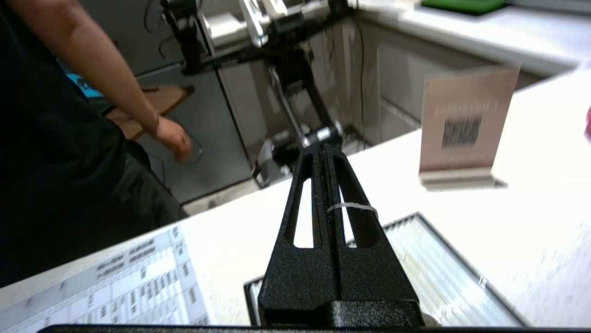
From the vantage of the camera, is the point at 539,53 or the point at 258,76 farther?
the point at 258,76

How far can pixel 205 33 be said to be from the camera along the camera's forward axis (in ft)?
4.595

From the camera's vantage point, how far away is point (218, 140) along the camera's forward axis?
5.716 feet

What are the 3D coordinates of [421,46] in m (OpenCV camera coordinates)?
(0.423, -0.422, 1.025)

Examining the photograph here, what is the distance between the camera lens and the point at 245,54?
1.182 meters

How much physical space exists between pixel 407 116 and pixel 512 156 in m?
0.863

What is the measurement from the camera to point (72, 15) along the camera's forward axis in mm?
464

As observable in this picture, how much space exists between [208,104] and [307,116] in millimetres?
552

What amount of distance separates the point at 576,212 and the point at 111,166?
705mm

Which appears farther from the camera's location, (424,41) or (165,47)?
(165,47)

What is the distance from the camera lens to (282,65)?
1192 millimetres

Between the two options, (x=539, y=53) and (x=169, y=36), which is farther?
(x=169, y=36)

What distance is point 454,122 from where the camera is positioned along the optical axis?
1.248 feet

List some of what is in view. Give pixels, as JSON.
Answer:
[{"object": "thin white string", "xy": [352, 206]}]

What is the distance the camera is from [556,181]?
15.50 inches

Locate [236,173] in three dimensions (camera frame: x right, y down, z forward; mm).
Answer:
(-382, 20, 1910)

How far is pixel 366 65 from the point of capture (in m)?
1.423

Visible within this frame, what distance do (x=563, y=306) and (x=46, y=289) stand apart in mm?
616
